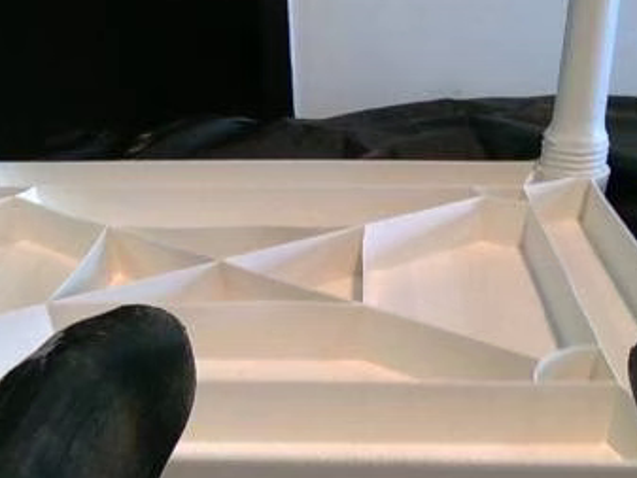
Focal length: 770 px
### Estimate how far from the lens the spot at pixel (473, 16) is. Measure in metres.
0.796 metres

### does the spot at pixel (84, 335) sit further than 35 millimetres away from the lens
yes

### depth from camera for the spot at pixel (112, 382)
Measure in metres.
0.081 metres

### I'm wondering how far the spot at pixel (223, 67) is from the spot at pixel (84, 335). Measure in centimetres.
75.3 centimetres

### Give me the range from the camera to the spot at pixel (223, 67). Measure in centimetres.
81.1 centimetres

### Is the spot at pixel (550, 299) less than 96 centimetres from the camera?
yes

